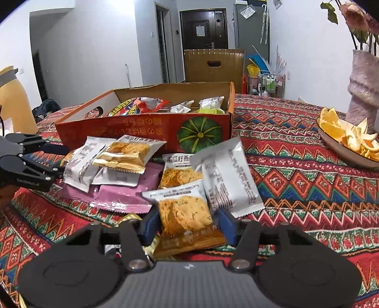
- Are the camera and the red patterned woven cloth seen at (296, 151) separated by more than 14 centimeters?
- Yes
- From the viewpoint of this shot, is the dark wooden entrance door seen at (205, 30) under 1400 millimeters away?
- No
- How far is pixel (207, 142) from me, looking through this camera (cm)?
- 22.1 centimeters, roughly.
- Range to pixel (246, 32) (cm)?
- Pixel (246, 32) sits about 197.7 centimeters away.
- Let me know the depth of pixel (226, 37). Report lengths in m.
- Estimated at 3.353 meters.
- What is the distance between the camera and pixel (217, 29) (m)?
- Looks like 3.266 meters.
